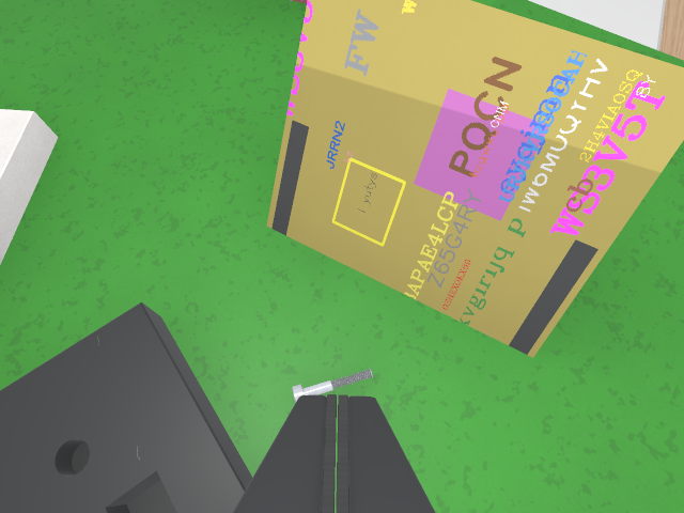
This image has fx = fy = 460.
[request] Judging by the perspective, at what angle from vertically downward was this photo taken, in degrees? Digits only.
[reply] 25
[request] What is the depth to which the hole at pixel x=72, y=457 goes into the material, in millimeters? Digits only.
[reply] 7
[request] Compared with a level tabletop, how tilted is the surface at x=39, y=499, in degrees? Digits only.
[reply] 0
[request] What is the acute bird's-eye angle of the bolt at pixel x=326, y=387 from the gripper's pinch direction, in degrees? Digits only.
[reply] 17
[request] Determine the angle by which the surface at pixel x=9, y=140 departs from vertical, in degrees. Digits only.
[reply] 90
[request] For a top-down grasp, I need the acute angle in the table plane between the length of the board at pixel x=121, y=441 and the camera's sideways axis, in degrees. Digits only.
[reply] 54
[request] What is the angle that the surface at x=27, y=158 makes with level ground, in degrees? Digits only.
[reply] 90
